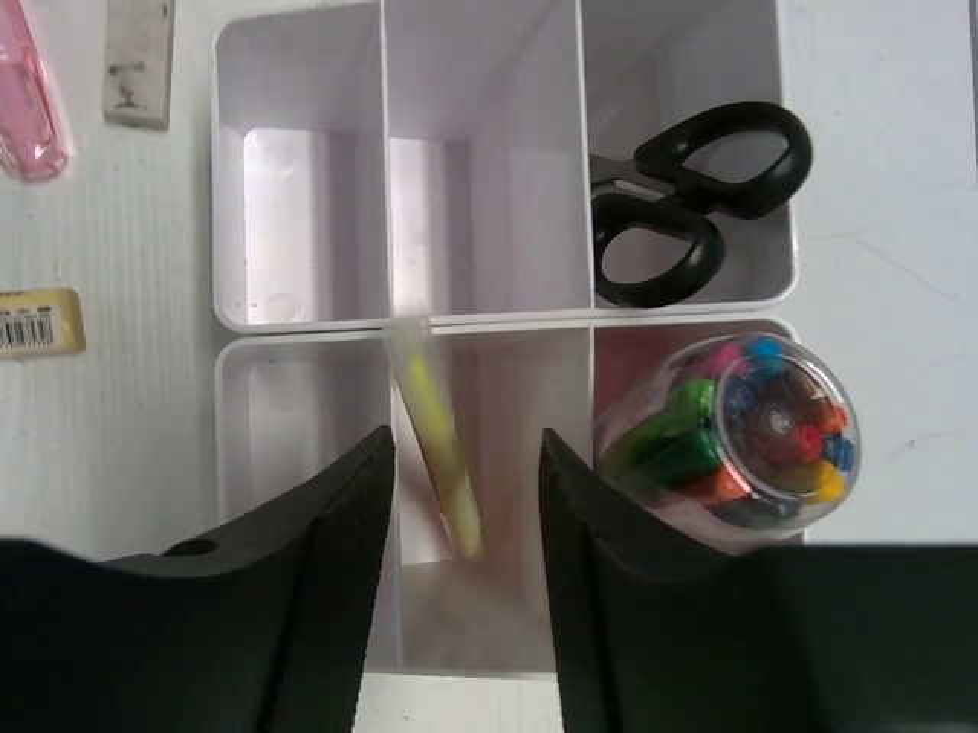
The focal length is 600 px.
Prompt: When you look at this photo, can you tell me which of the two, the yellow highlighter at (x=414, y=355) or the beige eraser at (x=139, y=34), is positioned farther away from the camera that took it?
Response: beige eraser

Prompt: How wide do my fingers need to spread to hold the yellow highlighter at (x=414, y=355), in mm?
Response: 12

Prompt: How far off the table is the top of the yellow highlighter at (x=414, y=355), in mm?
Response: 95

